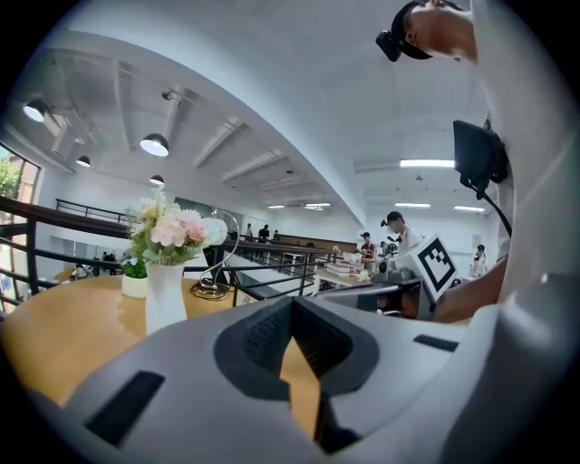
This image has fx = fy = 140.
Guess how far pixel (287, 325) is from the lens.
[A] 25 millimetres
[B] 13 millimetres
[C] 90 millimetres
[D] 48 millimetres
C
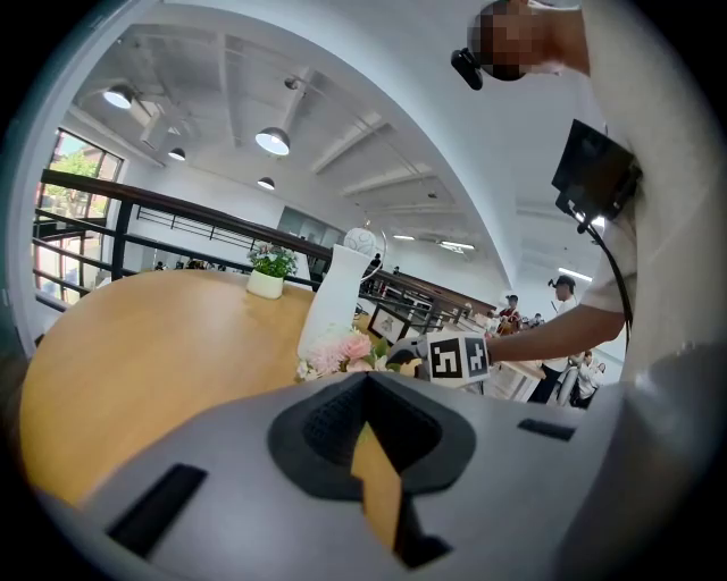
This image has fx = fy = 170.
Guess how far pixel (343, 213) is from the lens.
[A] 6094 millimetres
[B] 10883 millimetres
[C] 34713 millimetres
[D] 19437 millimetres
A
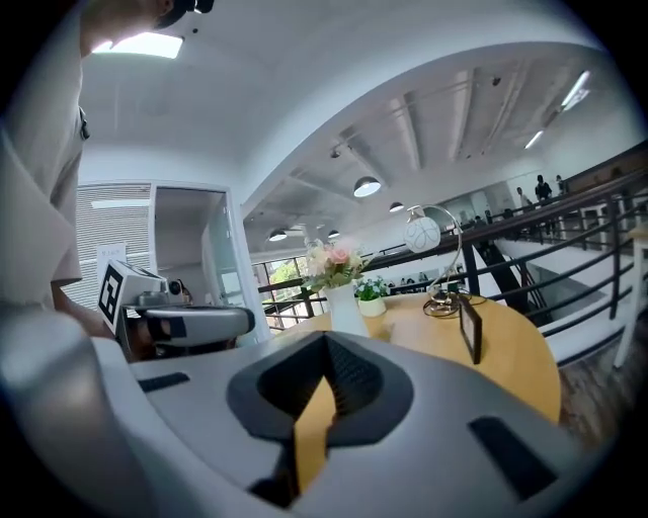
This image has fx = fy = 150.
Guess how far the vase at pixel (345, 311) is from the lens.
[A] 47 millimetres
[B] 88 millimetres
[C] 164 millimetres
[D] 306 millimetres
D
